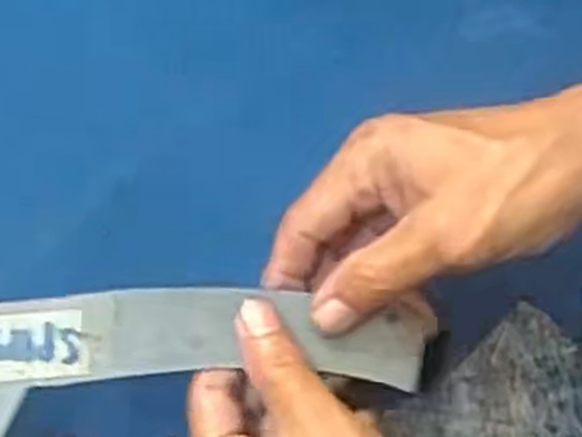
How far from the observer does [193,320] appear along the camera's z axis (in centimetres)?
37.2

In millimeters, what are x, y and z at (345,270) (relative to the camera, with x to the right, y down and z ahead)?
(20, 20, 380)

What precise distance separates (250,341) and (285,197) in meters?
0.125

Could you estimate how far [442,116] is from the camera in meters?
0.376

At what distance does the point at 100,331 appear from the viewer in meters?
0.361

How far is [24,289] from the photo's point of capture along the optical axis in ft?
1.476

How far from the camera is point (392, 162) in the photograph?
371 mm

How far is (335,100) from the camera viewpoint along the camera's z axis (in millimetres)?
501

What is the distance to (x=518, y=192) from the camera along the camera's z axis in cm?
36.1

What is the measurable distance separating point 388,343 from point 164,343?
0.093 meters

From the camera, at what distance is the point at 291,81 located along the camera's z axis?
502 millimetres

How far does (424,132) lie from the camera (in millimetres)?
371

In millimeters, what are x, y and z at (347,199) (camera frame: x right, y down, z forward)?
(21, -7, 379)

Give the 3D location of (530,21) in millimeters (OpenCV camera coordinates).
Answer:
(119, -99, 517)
